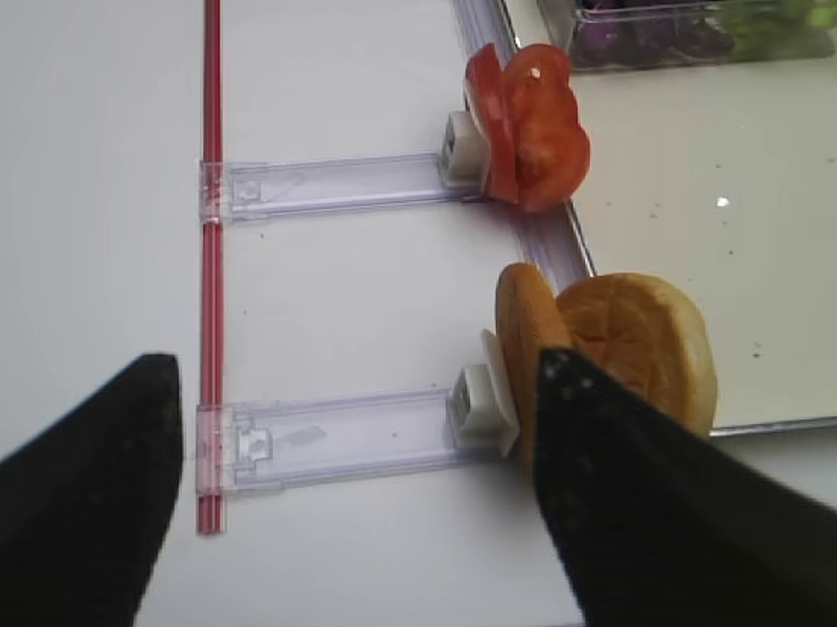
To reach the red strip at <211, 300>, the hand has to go left.
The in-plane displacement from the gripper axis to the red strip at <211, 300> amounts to 3 inches left and 4 inches down.
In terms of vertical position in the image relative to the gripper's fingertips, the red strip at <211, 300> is further up.
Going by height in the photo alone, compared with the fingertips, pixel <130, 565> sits lower.
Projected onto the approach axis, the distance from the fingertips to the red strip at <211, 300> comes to 9 inches.
